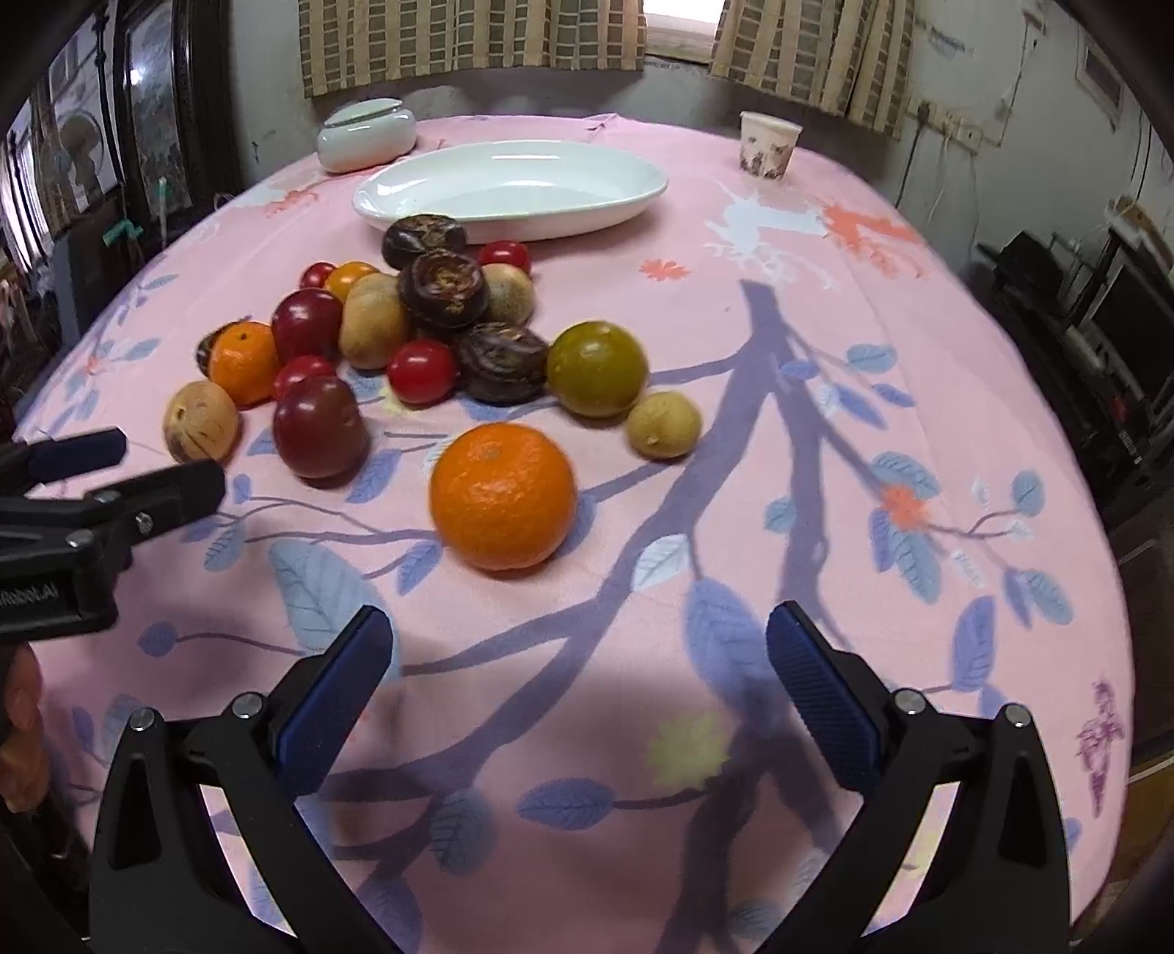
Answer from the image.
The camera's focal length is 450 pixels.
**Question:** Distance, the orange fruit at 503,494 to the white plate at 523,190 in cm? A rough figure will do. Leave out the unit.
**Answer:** 34

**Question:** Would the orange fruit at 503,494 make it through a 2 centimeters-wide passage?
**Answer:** No

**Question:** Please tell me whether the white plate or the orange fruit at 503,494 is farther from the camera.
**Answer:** white plate

